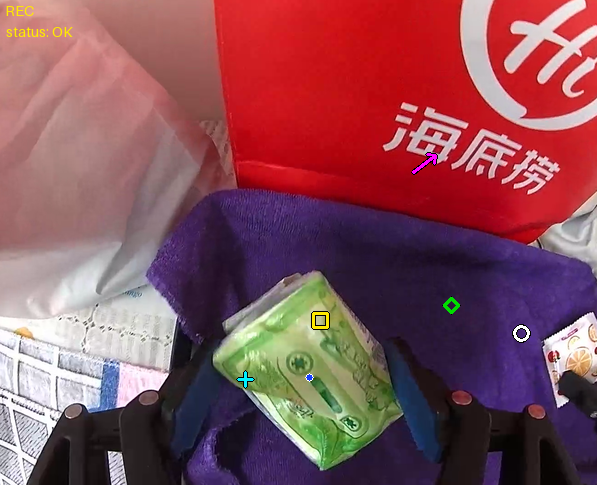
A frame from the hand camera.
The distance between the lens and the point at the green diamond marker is 156 mm.
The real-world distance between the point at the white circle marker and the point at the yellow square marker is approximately 167 mm.
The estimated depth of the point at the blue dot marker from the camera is 94 mm.
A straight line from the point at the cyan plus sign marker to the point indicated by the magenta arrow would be 120 mm long.
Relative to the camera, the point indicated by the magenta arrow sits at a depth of 108 mm.
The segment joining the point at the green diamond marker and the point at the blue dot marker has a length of 113 mm.
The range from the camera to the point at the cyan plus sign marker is 93 mm.
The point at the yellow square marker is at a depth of 103 mm.
